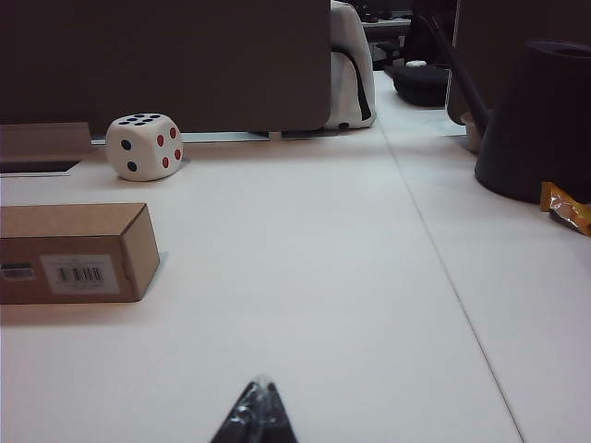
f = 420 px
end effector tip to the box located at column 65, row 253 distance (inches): 12.5
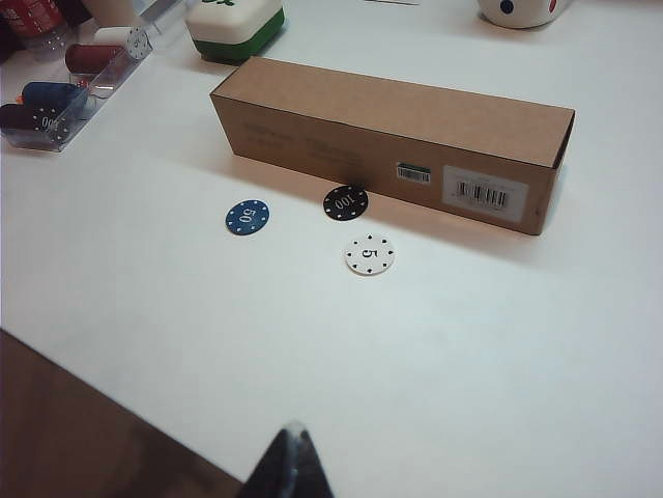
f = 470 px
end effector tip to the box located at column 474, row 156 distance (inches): 10.7
